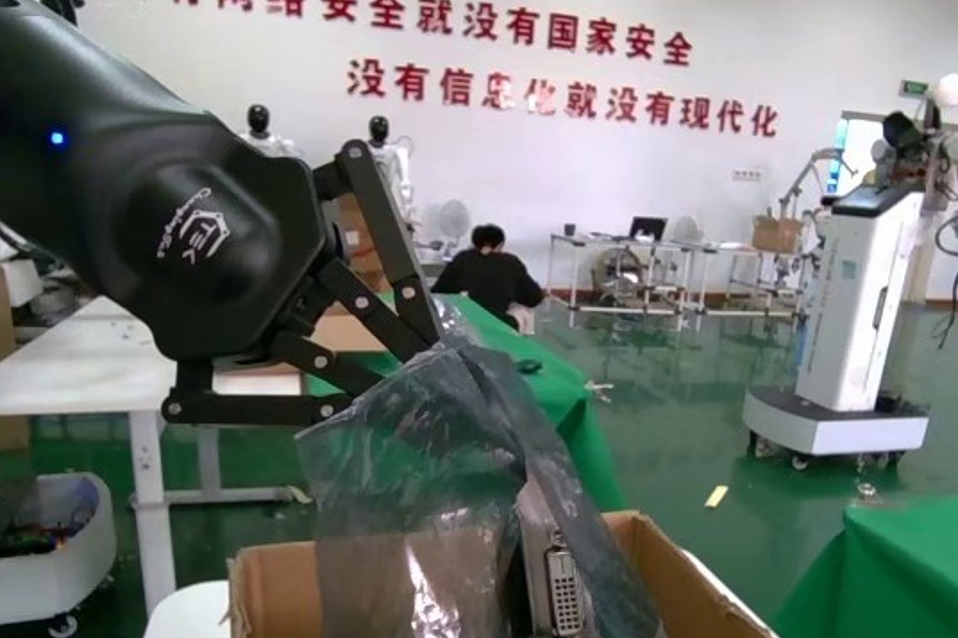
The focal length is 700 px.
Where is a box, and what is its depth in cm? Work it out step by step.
Position in the image: (776, 236)
Opposite edges: (753, 233), (799, 237)
Size in the image = √((799 − 753)² + (237 − 233)²) = 46 px
Actual size ≈ 36.4 cm
Distance from the camera = focal length × actual size / size in the image = 700 × 36.4 / 46 = 553.9 cm
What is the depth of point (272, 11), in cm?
497.9
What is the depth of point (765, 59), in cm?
560.8
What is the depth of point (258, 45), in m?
5.03
